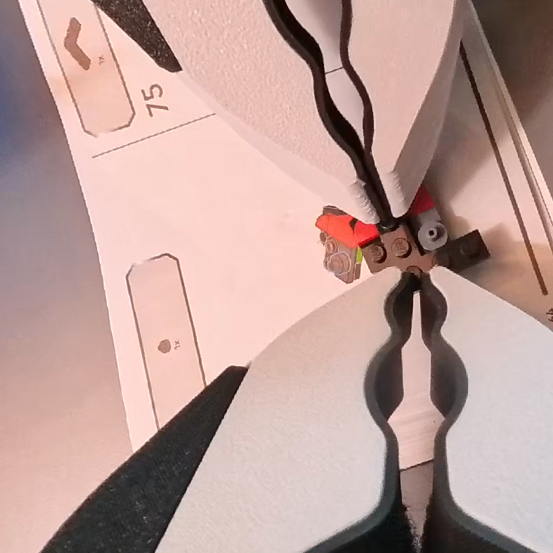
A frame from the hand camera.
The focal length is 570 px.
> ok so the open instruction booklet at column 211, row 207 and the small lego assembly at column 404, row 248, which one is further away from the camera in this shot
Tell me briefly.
The farther one is the open instruction booklet.
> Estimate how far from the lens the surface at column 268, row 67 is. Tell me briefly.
I'd estimate 12 cm.
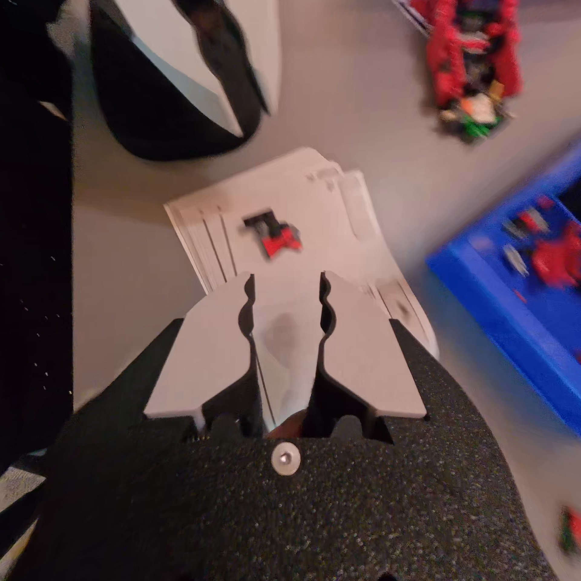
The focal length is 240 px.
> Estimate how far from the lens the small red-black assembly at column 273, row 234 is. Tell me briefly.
I'd estimate 18 cm.
